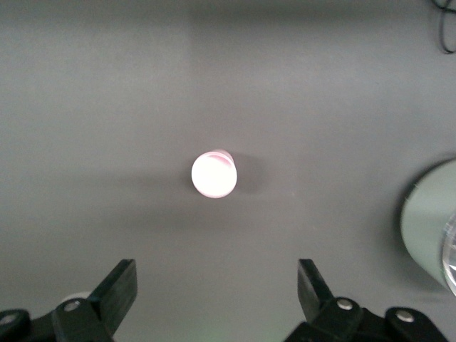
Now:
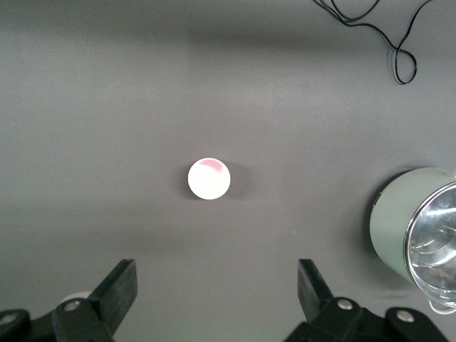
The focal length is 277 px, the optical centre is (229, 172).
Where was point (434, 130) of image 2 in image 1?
out of view
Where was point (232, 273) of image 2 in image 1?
[247, 269]
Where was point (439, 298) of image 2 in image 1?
out of view
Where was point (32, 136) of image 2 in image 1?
[42, 132]
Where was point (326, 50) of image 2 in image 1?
[350, 18]
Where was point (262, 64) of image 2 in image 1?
[273, 42]
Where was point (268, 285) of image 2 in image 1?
[286, 282]
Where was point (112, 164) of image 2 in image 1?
[119, 159]
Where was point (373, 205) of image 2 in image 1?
[406, 199]
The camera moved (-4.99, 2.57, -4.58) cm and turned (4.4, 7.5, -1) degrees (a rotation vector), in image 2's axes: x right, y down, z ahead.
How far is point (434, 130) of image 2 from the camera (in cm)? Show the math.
Same point in image 1: out of view, so can't triangulate
Estimated depth ≈ 60.0 cm
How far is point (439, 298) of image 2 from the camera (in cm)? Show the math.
Same point in image 1: out of view, so can't triangulate
Estimated depth ≈ 51.4 cm
